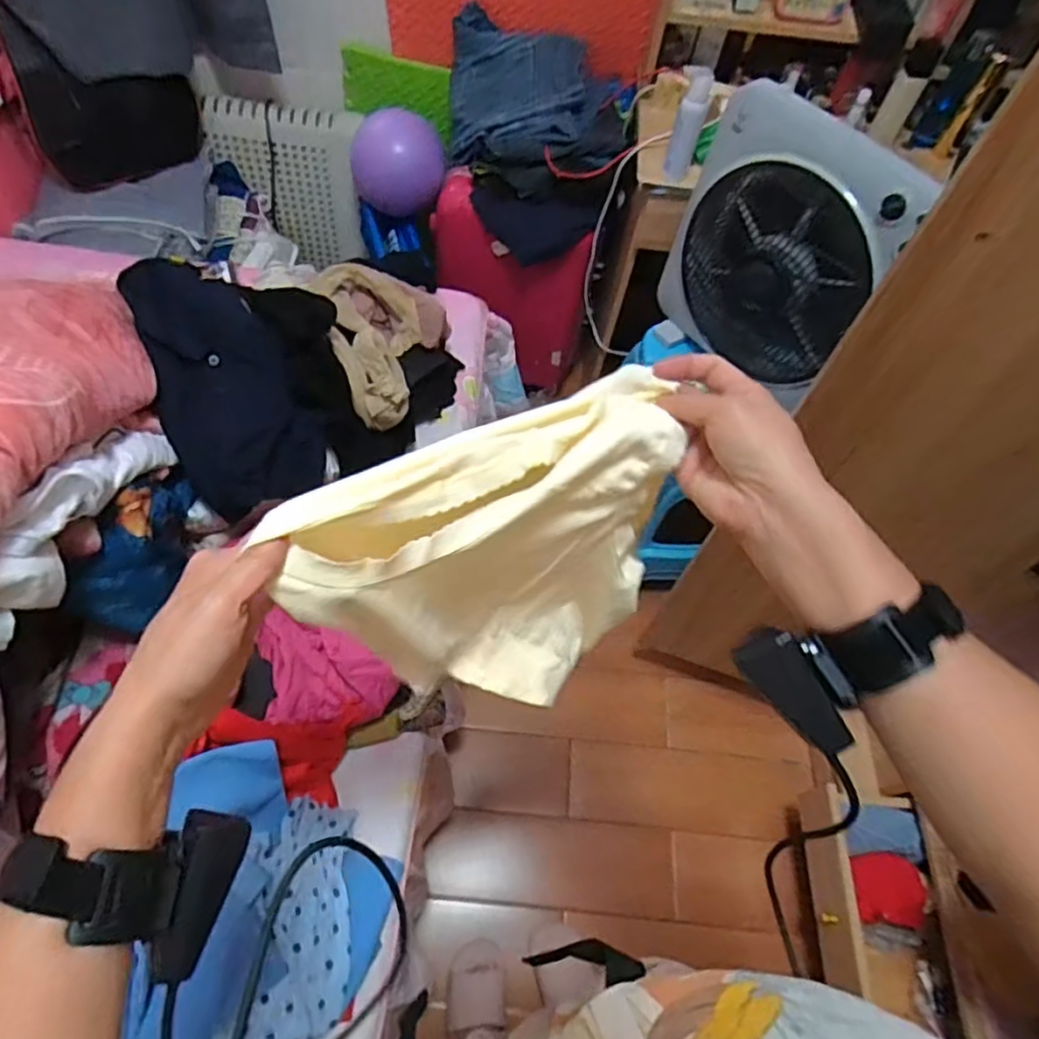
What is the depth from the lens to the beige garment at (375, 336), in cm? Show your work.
Edges: (332, 265), (397, 424)
Real span across the line of sight ≈ 26.8 cm
Span in pixels = √((397 - 332)² + (424 - 265)²) = 172 px
Focal length ≈ 670 px
Depth = focal length · real span / span in pixels = 670 · 26.8 / 172 = 104.4 cm
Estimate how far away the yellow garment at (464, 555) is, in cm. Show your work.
Edges: (270, 598), (685, 432)
Real span across the line of sight ≈ 30.2 cm
Span in pixels = √((685 - 270)² + (598 - 432)²) = 447 px
Depth = focal length · real span / span in pixels = 670 · 30.2 / 447 = 45.3 cm
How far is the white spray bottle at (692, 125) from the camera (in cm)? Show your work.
Edges: (703, 67), (674, 183)
Real span across the line of sight ≈ 19.4 cm
Span in pixels = √((703 - 674)² + (183 - 67)²) = 120 px
Depth = focal length · real span / span in pixels = 670 · 19.4 / 120 = 108.3 cm
